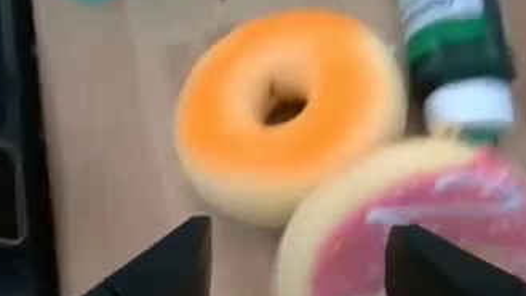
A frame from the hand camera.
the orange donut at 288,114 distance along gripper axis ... 3 inches
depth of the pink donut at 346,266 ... 5 inches
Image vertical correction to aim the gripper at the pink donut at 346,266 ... Down
